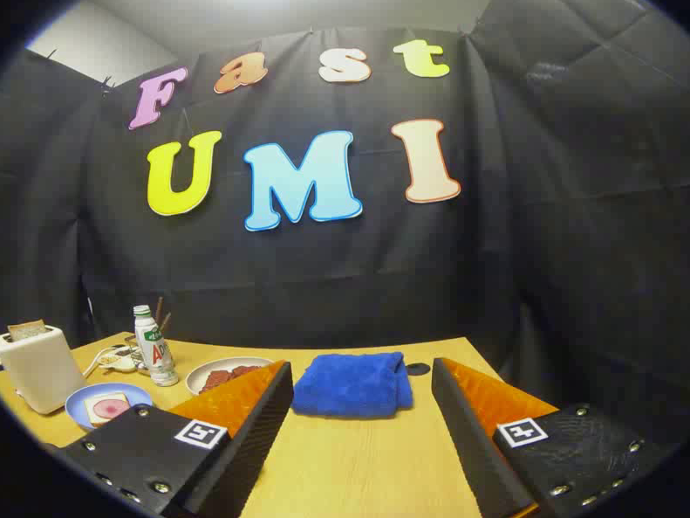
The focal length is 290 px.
At which pixel can you see a white plate, and how far away, in centimetres?
Answer:
(222, 373), 52.5 cm
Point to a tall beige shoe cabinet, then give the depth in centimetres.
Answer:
This photo doesn't show any tall beige shoe cabinet.
I need to know which of the spot at (378, 140) and the folded blue cloth is farther from the camera.
Answer:
The more distant is the spot at (378, 140).
If you stretched a string from the spot at (376, 229) straight to the spot at (187, 120), how long would it be?
Answer:
Just about 84.6 cm.
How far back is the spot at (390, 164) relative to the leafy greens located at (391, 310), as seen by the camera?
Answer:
I can't find the leafy greens in this picture.
